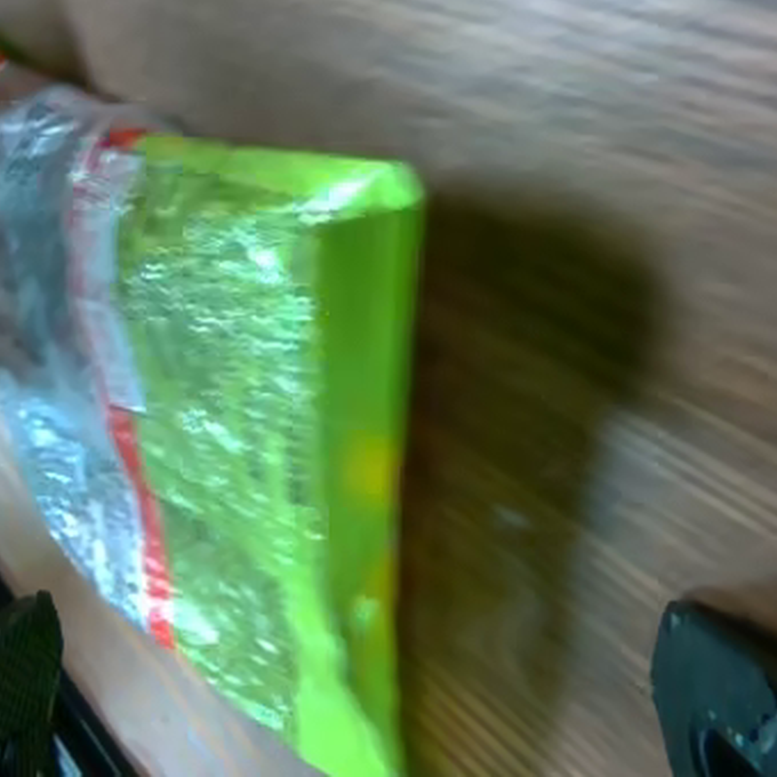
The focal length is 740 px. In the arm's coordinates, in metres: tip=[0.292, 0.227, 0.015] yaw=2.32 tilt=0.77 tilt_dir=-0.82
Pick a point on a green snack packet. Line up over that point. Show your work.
Green snack packet: at (199, 410)
Where the gripper would land: (490, 535)
Offset right in the picture ≈ -0.040 m
Offset up in the picture ≈ 0.016 m
Picture right, in the arm's axes = (cos(yaw), sin(yaw)) = (cos(2.32), sin(2.32)) = (-0.681, 0.732)
Picture up, in the arm's axes = (-sin(yaw), cos(yaw)) = (-0.732, -0.681)
Move = offset right · picture right + offset up · picture up = -0.040 · (-0.681, 0.732) + 0.016 · (-0.732, -0.681) = (0.016, -0.040) m
Goal = tip + move = (0.292, 0.227) + (0.016, -0.040) = (0.308, 0.187) m
Distance to move = √(0.016² + (-0.040)²) = 0.043 m
Already lined up (within 0.02 m)? 0.043 ≥ 0.02, so no
